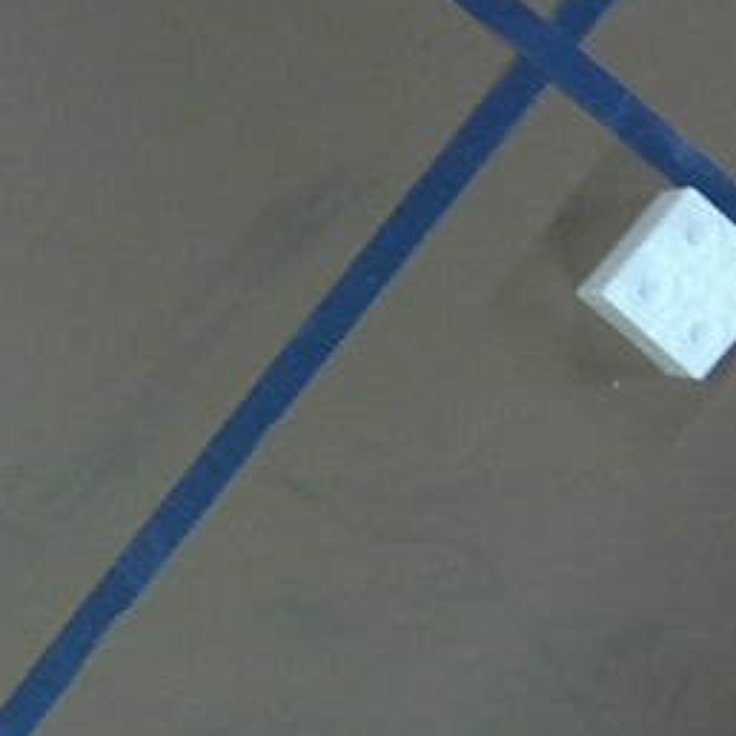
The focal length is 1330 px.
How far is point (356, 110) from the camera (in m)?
0.321
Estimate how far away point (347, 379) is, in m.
0.329
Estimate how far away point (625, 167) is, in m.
0.325
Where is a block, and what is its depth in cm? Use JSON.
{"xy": [683, 284], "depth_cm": 30.9}
